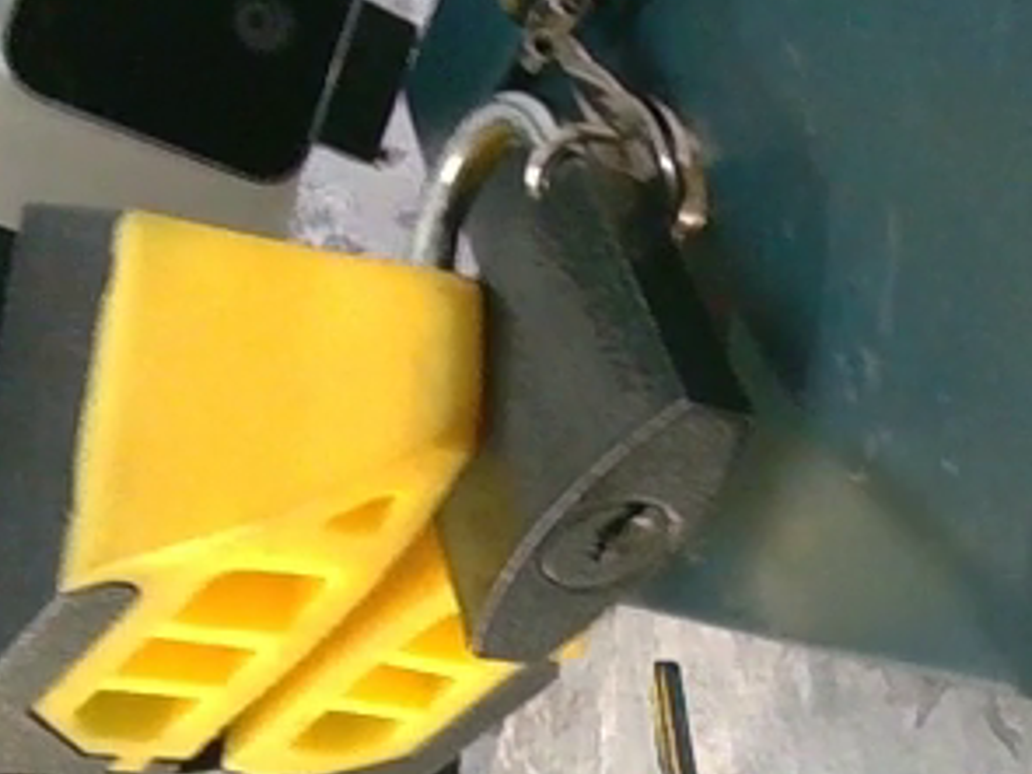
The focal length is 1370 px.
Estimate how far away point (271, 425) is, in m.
0.112
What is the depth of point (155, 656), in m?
0.124
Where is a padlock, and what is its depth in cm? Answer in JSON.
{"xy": [613, 429], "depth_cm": 10.2}
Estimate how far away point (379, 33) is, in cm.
19.8
